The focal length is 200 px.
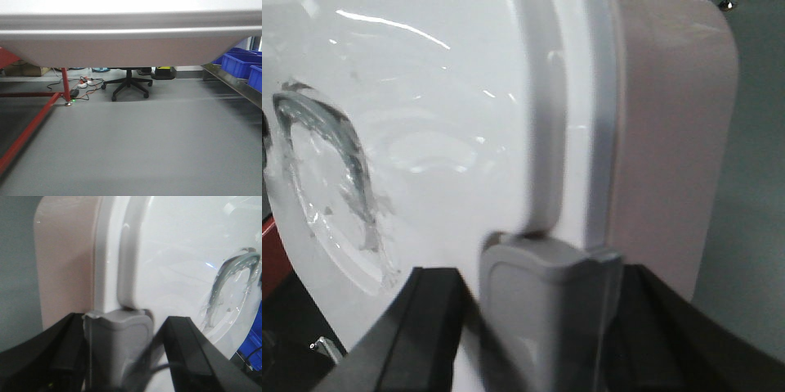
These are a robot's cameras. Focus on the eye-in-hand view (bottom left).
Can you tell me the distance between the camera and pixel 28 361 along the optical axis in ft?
0.21

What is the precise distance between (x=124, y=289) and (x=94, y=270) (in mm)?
16

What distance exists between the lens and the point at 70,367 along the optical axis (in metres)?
0.07

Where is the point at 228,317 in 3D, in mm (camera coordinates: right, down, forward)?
(120, 38, 236)

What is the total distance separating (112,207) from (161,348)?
83mm

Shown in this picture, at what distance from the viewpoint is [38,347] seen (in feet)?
0.25

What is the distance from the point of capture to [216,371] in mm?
67

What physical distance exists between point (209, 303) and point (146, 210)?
4.86 inches

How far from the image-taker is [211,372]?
2.63 inches

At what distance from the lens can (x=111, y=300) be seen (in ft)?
0.31

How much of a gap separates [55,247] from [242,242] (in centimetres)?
14.9

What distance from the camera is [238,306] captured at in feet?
0.80

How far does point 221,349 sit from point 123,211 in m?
0.27

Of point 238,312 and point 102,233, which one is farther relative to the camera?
point 238,312

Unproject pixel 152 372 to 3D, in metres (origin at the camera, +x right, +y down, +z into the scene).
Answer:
(0.018, 0.057, 0.132)

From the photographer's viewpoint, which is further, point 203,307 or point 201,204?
point 203,307

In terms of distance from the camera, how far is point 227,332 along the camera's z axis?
0.27 m

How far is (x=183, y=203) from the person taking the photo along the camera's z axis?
0.321ft

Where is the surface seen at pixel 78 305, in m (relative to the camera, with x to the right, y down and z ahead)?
(-0.025, 0.011, 0.106)

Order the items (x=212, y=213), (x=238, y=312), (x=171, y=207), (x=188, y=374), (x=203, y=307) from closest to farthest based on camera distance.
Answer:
(x=188, y=374), (x=171, y=207), (x=212, y=213), (x=203, y=307), (x=238, y=312)

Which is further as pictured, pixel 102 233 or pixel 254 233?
pixel 254 233

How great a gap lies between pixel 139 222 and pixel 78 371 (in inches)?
2.61

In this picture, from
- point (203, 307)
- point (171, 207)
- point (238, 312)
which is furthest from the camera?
point (238, 312)
